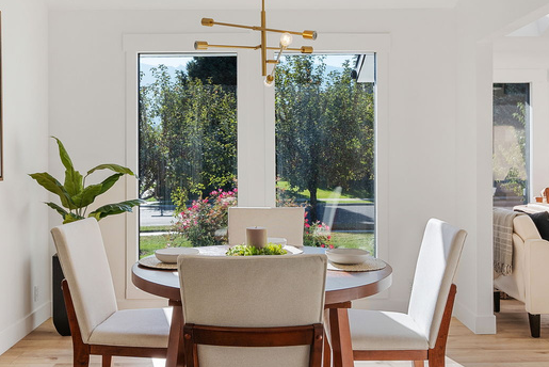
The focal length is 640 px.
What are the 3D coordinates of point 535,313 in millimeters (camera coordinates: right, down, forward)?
(1731, 859, 4301)

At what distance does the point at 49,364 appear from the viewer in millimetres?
3735

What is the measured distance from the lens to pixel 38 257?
15.2 ft

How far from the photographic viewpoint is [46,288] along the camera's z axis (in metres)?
4.75

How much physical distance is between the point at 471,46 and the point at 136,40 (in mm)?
2470

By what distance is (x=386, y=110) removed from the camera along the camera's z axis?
4902 mm

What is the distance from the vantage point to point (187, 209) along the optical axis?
4.96m

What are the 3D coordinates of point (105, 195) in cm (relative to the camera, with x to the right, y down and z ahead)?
(-129, 9, 479)

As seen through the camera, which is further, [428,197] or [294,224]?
[428,197]

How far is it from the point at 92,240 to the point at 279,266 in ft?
4.73

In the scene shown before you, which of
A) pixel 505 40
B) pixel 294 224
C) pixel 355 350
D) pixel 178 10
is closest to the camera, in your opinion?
pixel 355 350

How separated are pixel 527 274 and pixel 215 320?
293cm

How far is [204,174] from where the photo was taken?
4953mm

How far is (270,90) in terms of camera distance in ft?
16.1

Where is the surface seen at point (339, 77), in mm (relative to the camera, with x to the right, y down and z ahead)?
(504, -830, 4972)

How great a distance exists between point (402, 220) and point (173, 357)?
2782 mm

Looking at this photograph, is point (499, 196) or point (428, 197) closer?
point (428, 197)

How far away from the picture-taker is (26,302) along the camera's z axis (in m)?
4.37

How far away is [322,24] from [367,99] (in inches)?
26.7

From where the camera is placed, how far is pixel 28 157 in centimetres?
442

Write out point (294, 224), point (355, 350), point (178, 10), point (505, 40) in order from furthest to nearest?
1. point (505, 40)
2. point (178, 10)
3. point (294, 224)
4. point (355, 350)

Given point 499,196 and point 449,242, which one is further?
point 499,196

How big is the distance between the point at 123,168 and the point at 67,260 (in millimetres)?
1789
